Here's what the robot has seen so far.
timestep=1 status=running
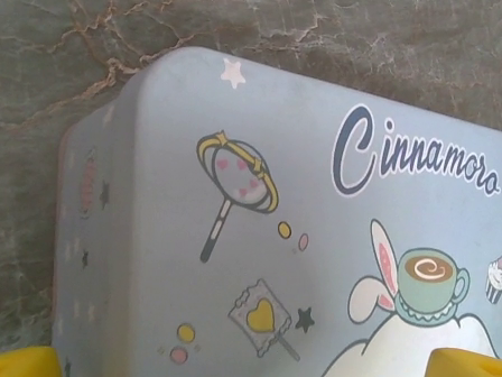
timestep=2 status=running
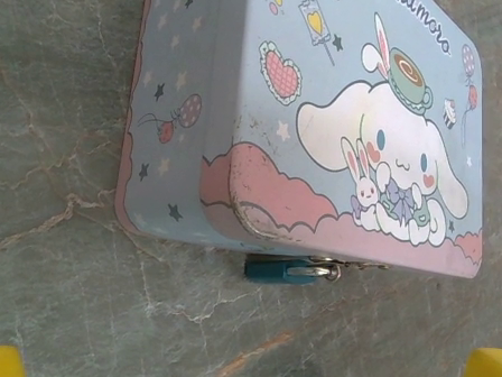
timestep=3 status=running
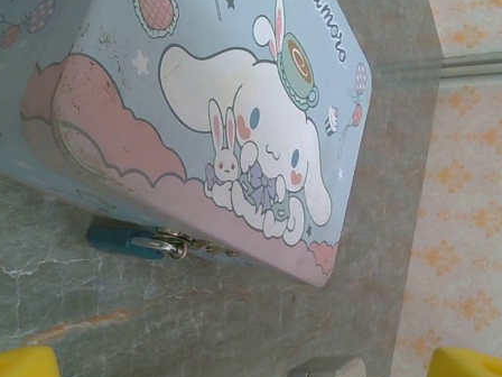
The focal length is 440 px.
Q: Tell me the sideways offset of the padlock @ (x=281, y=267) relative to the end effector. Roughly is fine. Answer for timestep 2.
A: Right 2 cm.
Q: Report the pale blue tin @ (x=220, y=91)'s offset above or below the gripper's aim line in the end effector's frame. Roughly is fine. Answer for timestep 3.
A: Up 4 cm.
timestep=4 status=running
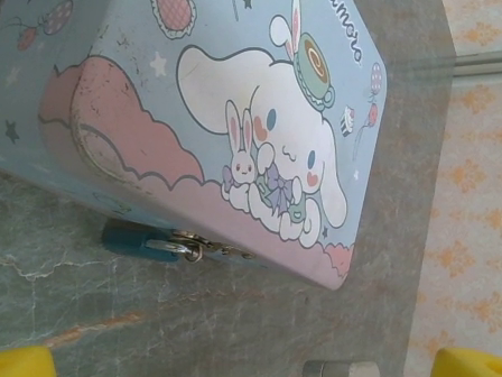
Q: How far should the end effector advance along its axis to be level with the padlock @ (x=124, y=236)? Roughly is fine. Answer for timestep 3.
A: 9 cm.
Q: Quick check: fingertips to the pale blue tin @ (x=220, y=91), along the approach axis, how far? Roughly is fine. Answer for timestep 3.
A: 8 cm.
